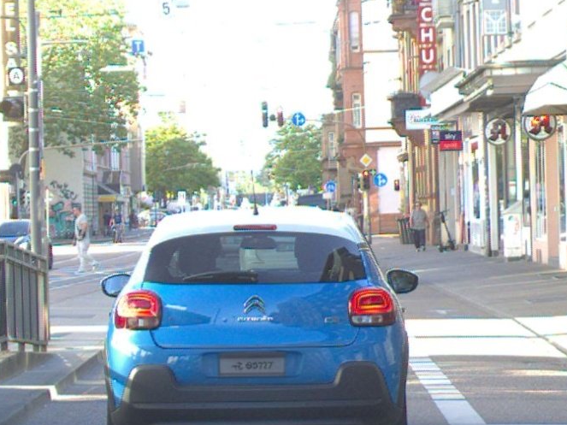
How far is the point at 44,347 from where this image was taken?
25.0m

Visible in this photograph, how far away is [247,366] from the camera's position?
613 inches

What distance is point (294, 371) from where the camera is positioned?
1562 cm

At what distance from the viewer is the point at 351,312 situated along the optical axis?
15.7 meters

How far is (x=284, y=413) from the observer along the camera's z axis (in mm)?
15587
